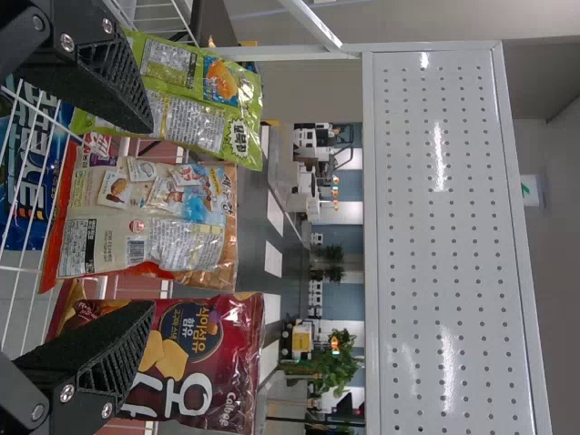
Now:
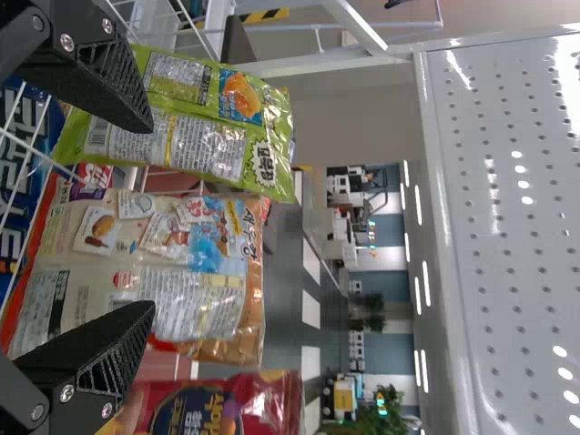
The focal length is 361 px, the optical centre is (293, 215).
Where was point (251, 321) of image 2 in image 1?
[228, 259]
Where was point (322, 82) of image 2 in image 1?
[292, 39]
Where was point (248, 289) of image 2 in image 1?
[226, 236]
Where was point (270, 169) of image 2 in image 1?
[244, 143]
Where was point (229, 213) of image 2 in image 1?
[212, 178]
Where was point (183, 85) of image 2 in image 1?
[174, 70]
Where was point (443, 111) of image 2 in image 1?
[379, 105]
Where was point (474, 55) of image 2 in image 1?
[408, 59]
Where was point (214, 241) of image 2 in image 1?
[201, 200]
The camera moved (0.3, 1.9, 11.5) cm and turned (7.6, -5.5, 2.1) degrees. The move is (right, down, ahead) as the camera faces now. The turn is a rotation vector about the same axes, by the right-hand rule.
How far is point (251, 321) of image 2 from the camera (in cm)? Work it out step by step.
In image 1: (228, 259)
Lens distortion: small
Corrected for the turn = (228, 259) rotated by (-7.6, 5.5, -2.1) degrees = (265, 310)
Shift in x = 265 − 251 = 14 px
Pixels from centre = 265 − 293 = -28 px
Depth = (focal length × move right − pixels from centre × move ahead) / shift = (361 × 0.3 − (-28) × 11.5) / 14 = (108.3 − (-322)) / 14 = 430.3 / 14 = 30.7 cm
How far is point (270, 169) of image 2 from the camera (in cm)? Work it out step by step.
In image 1: (244, 143)
Lens distortion: small
Corrected for the turn = (244, 143) rotated by (-7.6, 5.5, -2.1) degrees = (278, 193)
Shift in y = 193 − 169 = 24 px
Pixels from centre = 193 − 215 = -22 px
Depth = (focal length × move down − pixels from centre × move ahead) / shift = (361 × 1.9 − (-22) × 11.5) / 24 = (685.9 − (-253)) / 24 = 938.9 / 24 = 39.1 cm
